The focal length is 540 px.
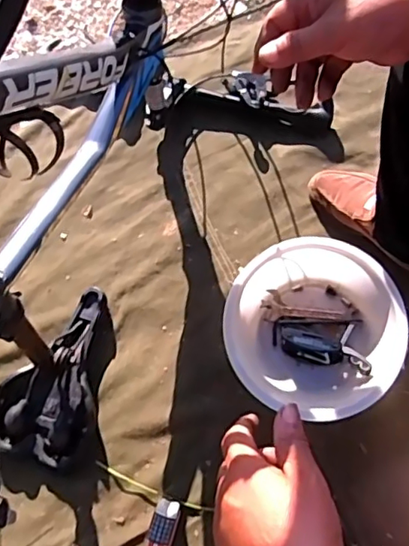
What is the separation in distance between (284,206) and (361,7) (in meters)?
0.533

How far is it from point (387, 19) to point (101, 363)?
637mm

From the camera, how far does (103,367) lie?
0.842 m

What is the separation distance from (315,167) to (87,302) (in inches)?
17.07

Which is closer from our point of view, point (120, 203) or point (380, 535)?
point (380, 535)

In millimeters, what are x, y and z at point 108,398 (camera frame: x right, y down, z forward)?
(-139, 181, 847)

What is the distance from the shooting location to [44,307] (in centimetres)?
87.7

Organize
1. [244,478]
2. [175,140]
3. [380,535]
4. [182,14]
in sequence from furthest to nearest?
1. [182,14]
2. [175,140]
3. [380,535]
4. [244,478]

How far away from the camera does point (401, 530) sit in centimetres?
75.1

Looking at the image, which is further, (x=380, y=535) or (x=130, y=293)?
(x=130, y=293)

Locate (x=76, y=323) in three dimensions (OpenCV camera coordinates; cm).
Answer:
(-18.7, 7.0, 84.2)

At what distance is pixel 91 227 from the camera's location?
92.3cm

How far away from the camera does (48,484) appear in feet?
2.666

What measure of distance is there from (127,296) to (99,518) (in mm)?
309

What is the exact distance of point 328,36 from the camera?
377 millimetres

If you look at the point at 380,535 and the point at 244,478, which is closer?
the point at 244,478

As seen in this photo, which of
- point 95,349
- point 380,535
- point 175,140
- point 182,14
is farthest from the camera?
point 182,14

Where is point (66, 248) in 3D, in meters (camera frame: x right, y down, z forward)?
(-0.223, -0.046, 0.913)

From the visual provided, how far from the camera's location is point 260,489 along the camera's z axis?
36.7 cm

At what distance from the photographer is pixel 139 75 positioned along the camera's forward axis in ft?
2.456

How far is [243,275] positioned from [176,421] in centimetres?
22.9

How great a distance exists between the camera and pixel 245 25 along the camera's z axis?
101.9 centimetres

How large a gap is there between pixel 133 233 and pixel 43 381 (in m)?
0.265
